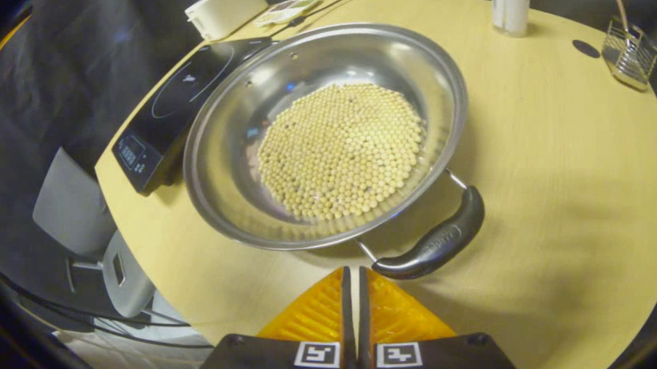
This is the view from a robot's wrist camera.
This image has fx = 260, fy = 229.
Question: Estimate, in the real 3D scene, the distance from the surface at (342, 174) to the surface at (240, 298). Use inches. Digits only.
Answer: 7

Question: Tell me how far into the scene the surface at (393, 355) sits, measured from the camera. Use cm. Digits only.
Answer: 6

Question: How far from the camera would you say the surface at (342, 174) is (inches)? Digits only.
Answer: 9

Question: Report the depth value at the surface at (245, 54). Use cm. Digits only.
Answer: 34

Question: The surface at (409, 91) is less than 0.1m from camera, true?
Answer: no

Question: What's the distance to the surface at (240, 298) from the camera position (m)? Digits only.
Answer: 0.22

